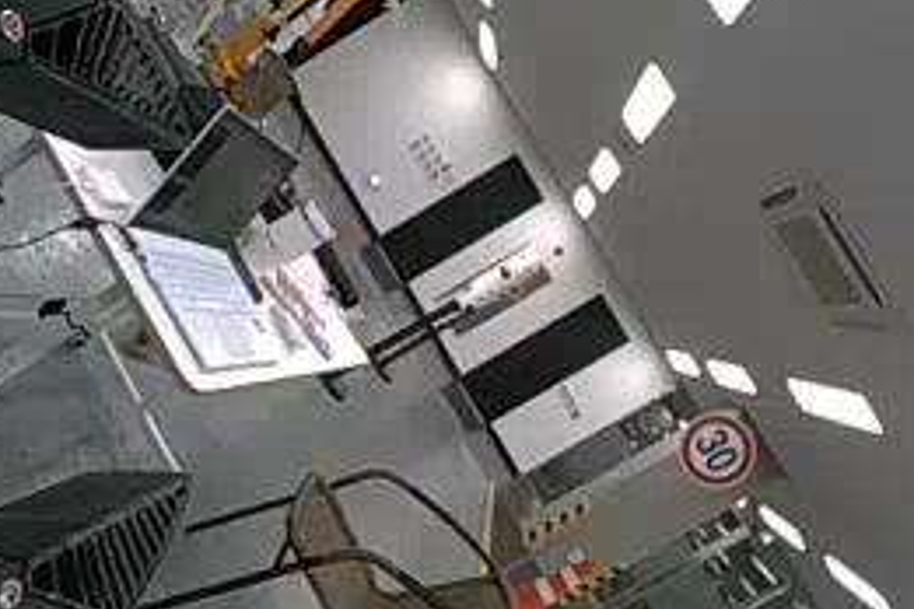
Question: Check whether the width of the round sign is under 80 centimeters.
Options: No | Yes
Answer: Yes

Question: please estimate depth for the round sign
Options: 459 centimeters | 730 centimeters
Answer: 459 centimeters

